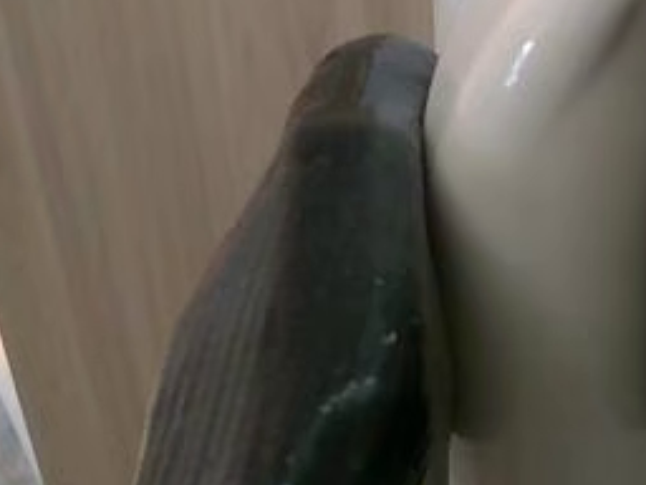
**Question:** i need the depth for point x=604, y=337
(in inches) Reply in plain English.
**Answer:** Looking through the camera, point x=604, y=337 is about 2.9 inches away.

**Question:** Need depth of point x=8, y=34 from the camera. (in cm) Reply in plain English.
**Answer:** Seen from the camera, point x=8, y=34 lies at a depth of 80.2 centimeters.

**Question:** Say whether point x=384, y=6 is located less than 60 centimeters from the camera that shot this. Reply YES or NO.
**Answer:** NO.

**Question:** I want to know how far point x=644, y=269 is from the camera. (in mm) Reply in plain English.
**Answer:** In camera coordinates, point x=644, y=269 has a depth of 72 millimeters.

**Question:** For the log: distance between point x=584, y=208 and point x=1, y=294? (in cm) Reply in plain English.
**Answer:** The 3D distance between point x=584, y=208 and point x=1, y=294 comes to 88.5 centimeters.

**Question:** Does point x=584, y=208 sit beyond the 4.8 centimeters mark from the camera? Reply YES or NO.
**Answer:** YES.

